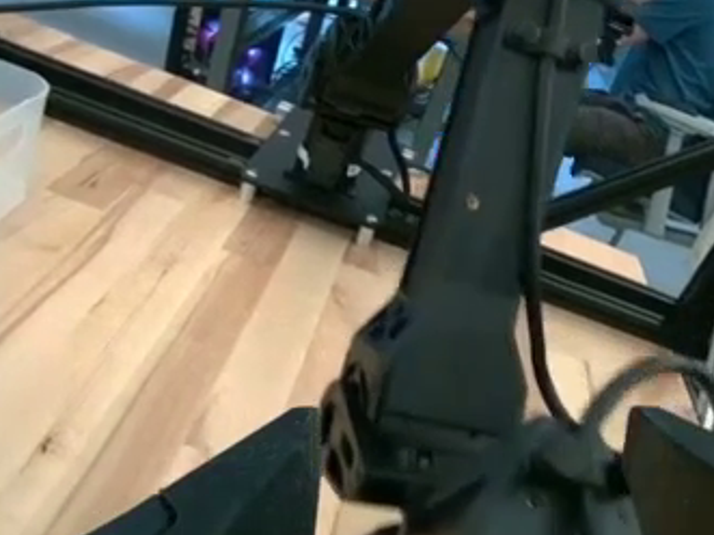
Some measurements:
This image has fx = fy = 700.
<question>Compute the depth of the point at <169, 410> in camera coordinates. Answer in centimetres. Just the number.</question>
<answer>39.1</answer>
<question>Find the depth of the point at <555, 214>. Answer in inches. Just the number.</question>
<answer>23.3</answer>
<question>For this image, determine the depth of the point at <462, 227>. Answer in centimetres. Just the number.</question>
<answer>25.7</answer>
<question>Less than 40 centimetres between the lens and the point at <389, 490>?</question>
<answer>Yes</answer>
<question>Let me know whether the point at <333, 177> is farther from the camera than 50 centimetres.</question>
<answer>Yes</answer>
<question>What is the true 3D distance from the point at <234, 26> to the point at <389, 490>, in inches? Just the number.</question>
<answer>68.8</answer>
